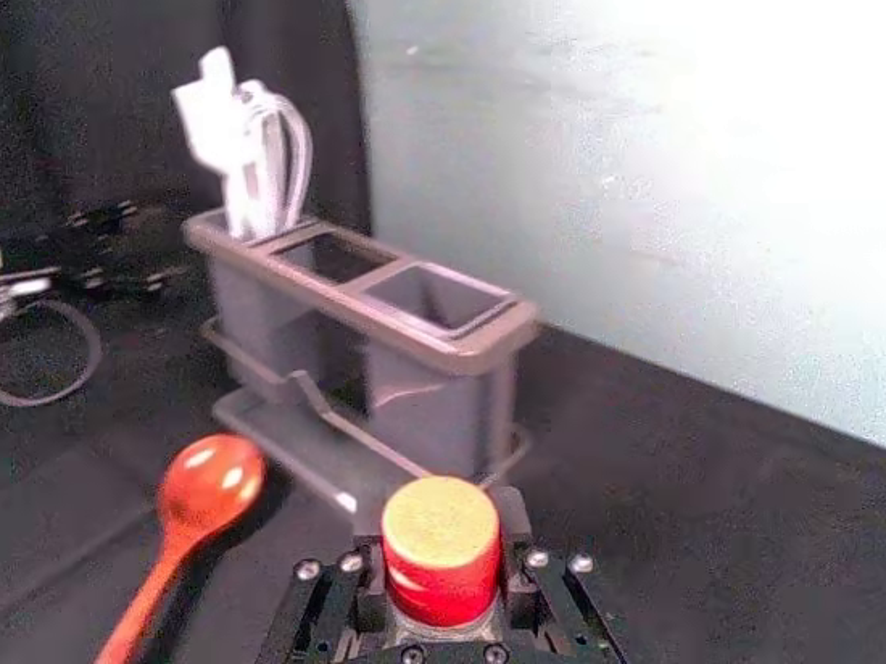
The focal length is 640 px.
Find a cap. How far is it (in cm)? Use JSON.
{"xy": [443, 548], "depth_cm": 10.7}
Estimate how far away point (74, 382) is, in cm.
52.6
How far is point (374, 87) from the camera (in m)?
1.054
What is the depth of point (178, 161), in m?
1.003
